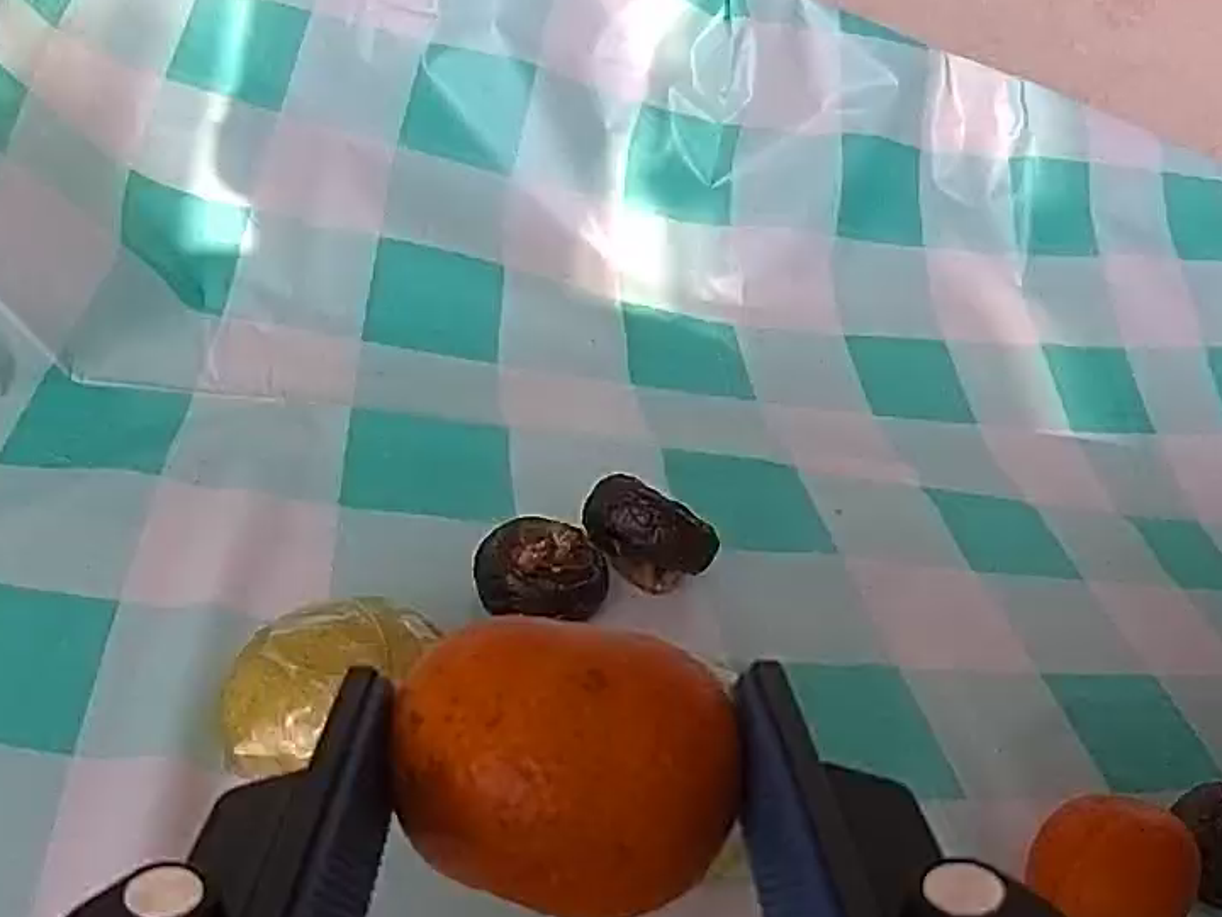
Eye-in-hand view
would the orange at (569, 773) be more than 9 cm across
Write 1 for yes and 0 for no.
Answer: 0
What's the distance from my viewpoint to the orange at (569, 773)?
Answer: The depth is 9.9 cm.
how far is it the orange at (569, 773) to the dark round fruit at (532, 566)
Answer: They're about 18.4 cm apart.
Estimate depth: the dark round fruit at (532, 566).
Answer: Looks like 28.3 cm.
